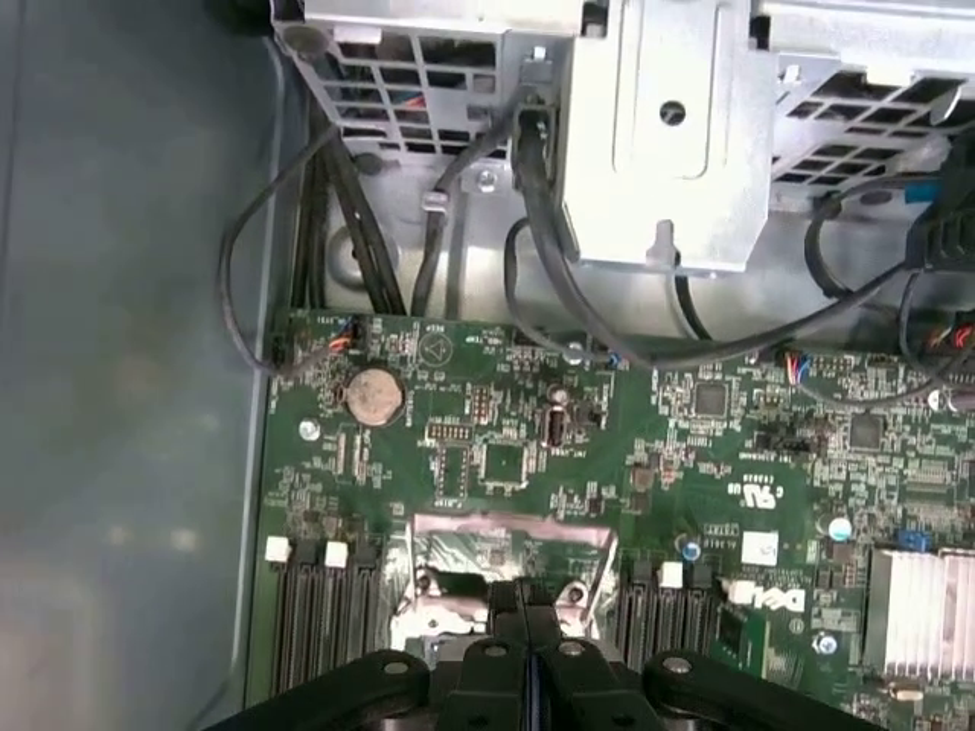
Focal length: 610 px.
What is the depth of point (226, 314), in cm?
18.4
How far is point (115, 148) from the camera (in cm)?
12.1
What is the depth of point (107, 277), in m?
0.121
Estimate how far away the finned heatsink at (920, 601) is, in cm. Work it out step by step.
True span ≈ 4.3 cm
Opposite edges: (918, 677), (922, 553)
Apparent span = √((922 − 918)² + (677 − 553)²) = 124 px
Distance from the camera = focal length × true span ÷ apparent span = 610 × 4.3 ÷ 124 = 21.2 cm
